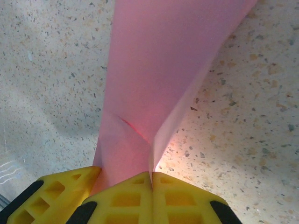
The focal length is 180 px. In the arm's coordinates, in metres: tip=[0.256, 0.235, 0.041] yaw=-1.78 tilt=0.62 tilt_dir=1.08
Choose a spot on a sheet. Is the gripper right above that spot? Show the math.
Sheet: pixel (158, 61)
Going straight down, the gripper lands at: (180, 155)
Gap right in the image ≈ -0.014 m
Gap up in the image ≈ 0.059 m
Image right, in the arm's axes = (cos(yaw), sin(yaw)) = (cos(-1.78), sin(-1.78)) = (-0.208, -0.978)
Image up, in the arm's axes = (-sin(yaw), cos(yaw)) = (0.978, -0.208)
Move = gap right * image right + gap up * image up = -0.014 * (-0.208, -0.978) + 0.059 * (0.978, -0.208) = (0.061, 0.001) m
Target = tip + move = (0.256, 0.235) + (0.061, 0.001) = (0.317, 0.236) m
Length of the move = sqrt(0.061^2 + 0.001^2) = 0.061 m
Lined up (within 0.02 m)? 0.061 >= 0.02, so no
